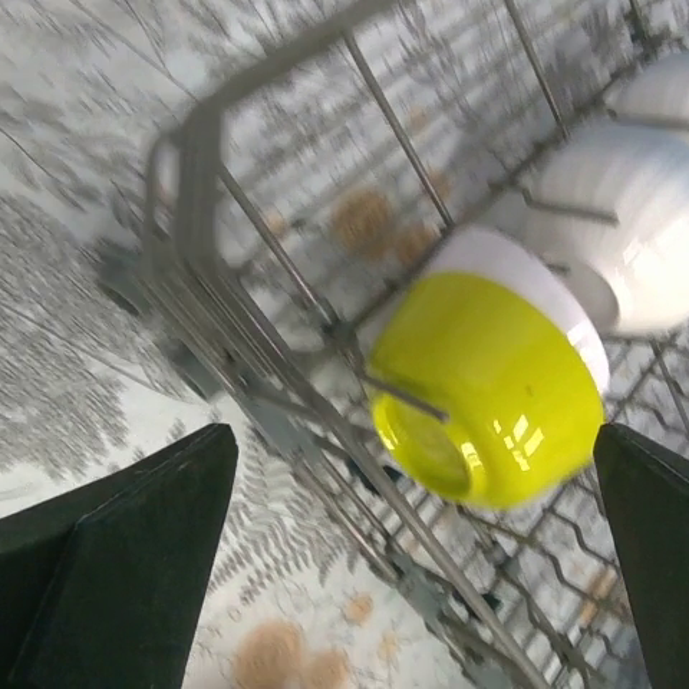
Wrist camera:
1. To remove the yellow-green bowl seen at [472, 352] from the shot by discarding one half, left or right, which half goes?
Right.
2. Where should a highlight box go to cover the white bowl seen at [646, 269], left or right?
Right.
